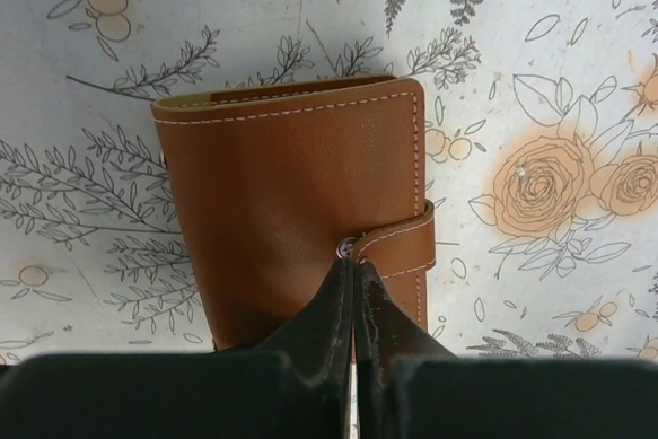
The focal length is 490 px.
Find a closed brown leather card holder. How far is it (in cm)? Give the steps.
Position in the image: (287, 208)
Opposite edges: (180, 224), (425, 199)
Apparent span = sqrt((425 - 180)^2 + (224 - 199)^2) = 246 px
Physical span: about 7.6 cm
Depth = focal length * physical span / apparent span = 490 * 7.6 / 246 = 15.1 cm
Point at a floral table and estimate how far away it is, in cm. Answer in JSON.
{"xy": [597, 38], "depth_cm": 16.0}
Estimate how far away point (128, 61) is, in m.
0.137
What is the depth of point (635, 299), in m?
0.218
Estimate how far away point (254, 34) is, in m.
0.140
